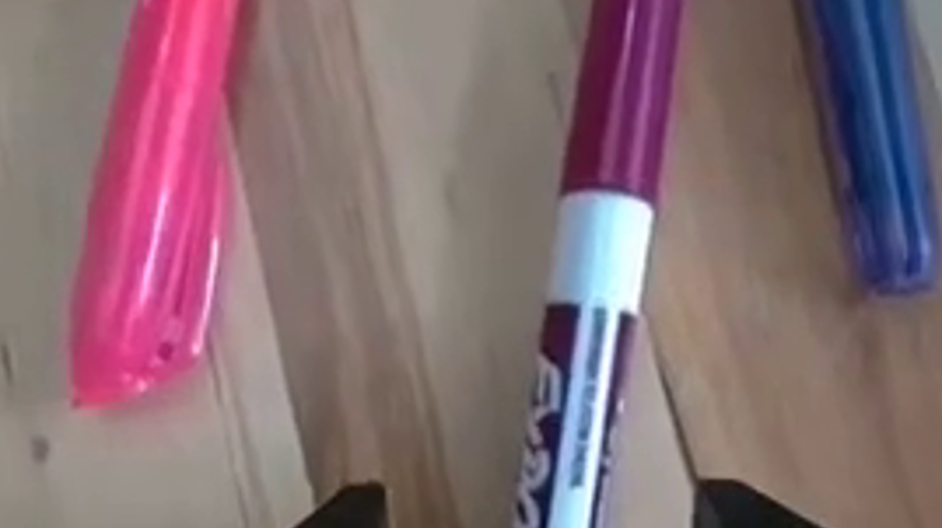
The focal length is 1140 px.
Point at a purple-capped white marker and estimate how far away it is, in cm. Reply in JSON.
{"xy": [572, 333], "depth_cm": 13.0}
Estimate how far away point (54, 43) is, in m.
0.14
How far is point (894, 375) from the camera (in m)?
0.14
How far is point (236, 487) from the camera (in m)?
0.14
